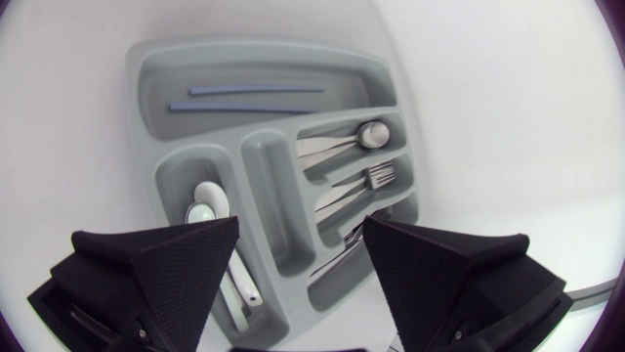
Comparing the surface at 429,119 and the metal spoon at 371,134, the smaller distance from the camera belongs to the metal spoon at 371,134.
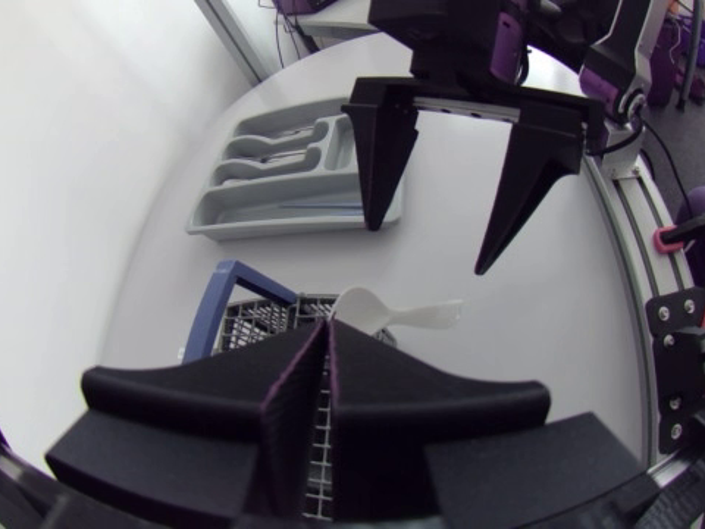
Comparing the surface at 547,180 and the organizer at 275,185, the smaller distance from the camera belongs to the surface at 547,180.
